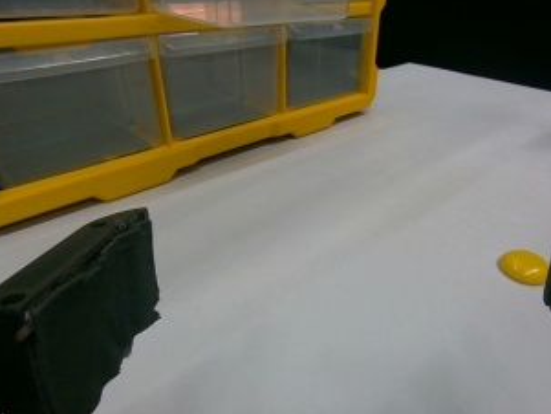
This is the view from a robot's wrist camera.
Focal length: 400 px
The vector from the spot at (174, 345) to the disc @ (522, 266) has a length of twenty centimetres.
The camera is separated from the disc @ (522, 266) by twenty-two centimetres.
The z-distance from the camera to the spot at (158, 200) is thirty centimetres.
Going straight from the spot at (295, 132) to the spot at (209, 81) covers ten centimetres.
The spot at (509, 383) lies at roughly sixteen centimetres from the camera.
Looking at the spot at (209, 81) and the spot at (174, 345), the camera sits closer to the spot at (174, 345).
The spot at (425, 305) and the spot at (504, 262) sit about six centimetres from each other.
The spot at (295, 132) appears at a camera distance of forty centimetres.
